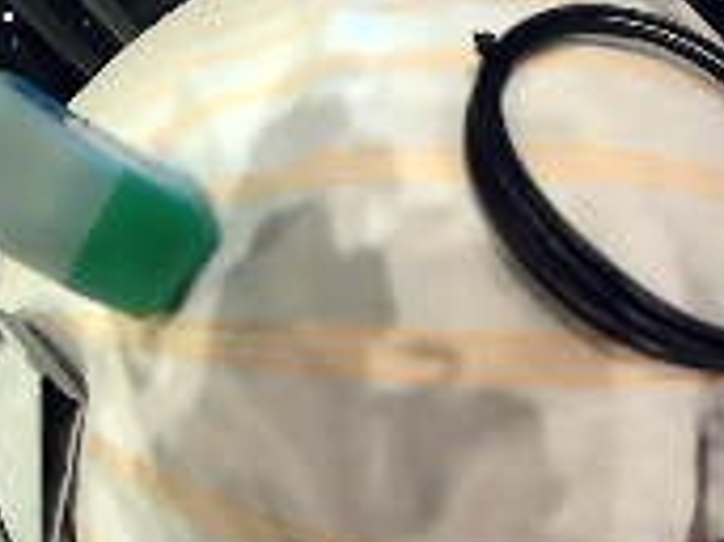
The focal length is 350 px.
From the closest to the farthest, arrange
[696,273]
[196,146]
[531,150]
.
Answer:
[696,273] < [531,150] < [196,146]

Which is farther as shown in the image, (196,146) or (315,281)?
(196,146)

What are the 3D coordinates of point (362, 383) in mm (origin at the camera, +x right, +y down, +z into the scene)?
(0, 34, 102)

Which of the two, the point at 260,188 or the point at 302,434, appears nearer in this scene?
the point at 302,434

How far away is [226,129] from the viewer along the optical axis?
16.6cm

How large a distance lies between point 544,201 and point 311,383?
0.295ft

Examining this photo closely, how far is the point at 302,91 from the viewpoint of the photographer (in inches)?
6.11

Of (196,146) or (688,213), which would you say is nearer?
(688,213)

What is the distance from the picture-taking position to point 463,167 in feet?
0.377

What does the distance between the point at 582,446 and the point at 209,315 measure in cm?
13.8

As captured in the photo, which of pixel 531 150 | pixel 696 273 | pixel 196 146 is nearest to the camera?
pixel 696 273

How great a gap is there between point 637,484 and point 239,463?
13.1cm

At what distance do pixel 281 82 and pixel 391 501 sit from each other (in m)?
0.191

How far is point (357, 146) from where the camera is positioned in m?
0.132

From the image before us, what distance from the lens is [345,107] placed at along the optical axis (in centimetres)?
14.2

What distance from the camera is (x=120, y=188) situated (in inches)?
3.77

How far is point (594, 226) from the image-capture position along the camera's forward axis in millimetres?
92

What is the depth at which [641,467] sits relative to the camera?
0.213 feet

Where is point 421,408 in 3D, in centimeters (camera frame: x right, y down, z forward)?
(1.7, 4.0, 9.4)

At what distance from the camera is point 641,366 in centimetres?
7.5

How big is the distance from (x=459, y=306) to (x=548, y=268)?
0.094 feet

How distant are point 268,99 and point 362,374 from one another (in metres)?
0.142

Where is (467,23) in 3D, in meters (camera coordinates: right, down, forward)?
(0.048, -0.127, 0.142)
